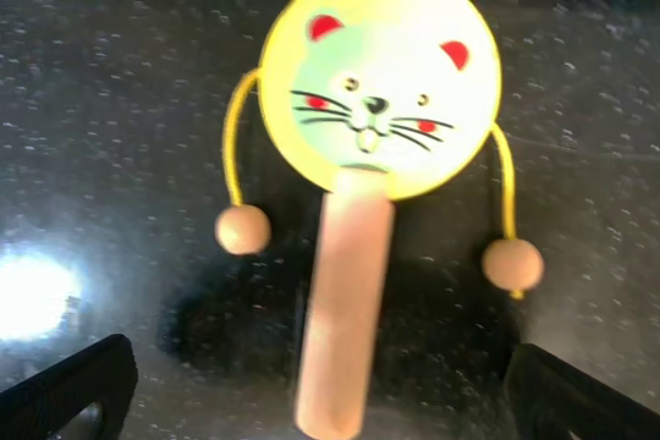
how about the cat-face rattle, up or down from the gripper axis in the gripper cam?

up

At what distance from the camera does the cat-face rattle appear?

7.4 centimetres

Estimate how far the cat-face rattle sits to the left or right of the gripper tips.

right 0.6 centimetres

